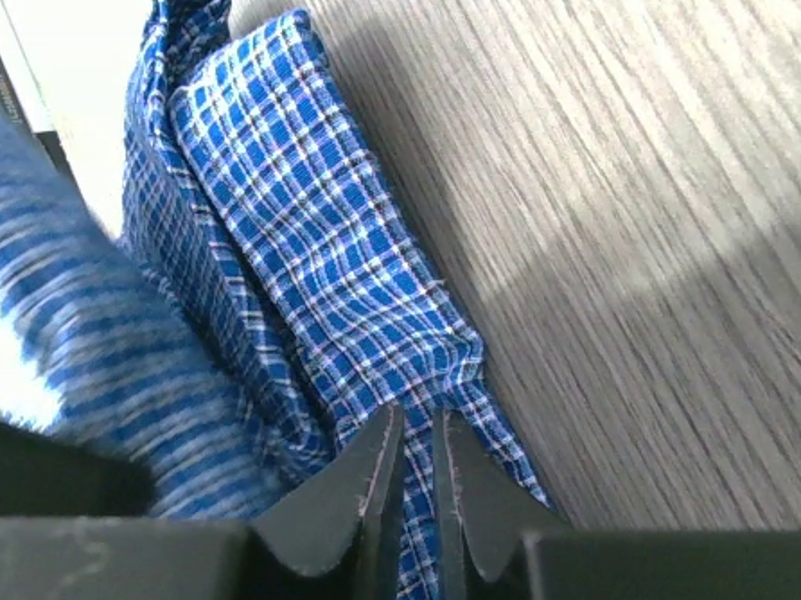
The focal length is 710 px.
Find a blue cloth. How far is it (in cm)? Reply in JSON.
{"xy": [268, 304], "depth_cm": 15.4}
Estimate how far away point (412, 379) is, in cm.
14.2
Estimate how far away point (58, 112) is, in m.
0.337
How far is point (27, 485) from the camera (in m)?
0.118
